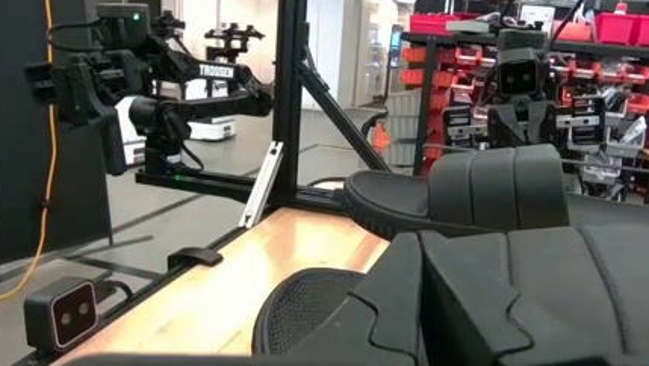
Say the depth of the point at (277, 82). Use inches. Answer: Roughly 28.8 in from the viewpoint.
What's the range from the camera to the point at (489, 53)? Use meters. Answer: Estimated at 2.015 m.
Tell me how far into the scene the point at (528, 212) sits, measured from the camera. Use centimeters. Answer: It's about 26.2 cm away.
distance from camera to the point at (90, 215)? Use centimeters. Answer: 219.7 cm.
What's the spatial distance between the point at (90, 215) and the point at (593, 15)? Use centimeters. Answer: Close to 223.8 cm.
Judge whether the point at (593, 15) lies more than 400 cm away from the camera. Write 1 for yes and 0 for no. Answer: 0
